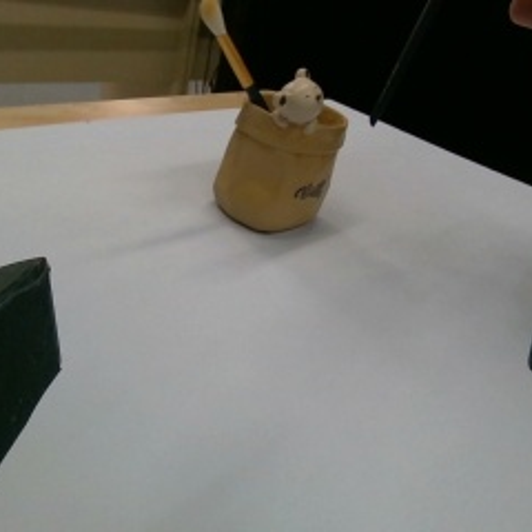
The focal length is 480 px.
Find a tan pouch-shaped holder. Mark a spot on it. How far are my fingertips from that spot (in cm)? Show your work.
Where the fingertips would meet: pixel (286, 274), depth: about 11.2 cm
Tan pouch-shaped holder: pixel (278, 162), depth: about 30.6 cm
Forward = object depth - fingertip depth = 30.6 - 11.2 = 19.4 cm
Right of the fingertips: about 1.2 cm
Down from the fingertips: about -6.8 cm
Distance = sqrt(forward^2 + right^2 + down^2) = sqrt(19.4^2 + 1.2^2 + (-6.8)^2) = 20.6 cm
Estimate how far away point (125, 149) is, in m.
0.399
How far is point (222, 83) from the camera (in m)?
1.667
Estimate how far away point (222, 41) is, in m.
0.280
